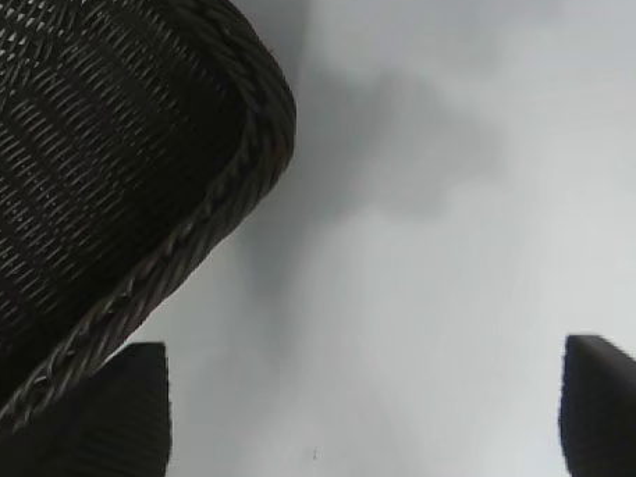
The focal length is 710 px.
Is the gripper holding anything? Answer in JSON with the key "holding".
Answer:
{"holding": false}
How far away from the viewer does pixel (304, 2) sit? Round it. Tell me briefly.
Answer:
The camera is separated from pixel (304, 2) by 34 centimeters.
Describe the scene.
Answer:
A dark woven basket with a braided rim sits at the upper left on a plain, pale surface. The surface is mostly bare, with soft shadows beside the basket and a tiny dark speck near the bottom. Two dark gripper fingers show at the lower corners.
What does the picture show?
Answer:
It shows part of a dark woven basket on a pale surface, with dark gripper fingers at the bottom corners.
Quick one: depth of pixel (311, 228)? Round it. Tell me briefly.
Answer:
Seen from the camera, pixel (311, 228) lies at a depth of 34 centimeters.
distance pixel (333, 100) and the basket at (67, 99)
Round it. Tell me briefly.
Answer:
The real-world distance between pixel (333, 100) and the basket at (67, 99) is approximately 13 centimeters.
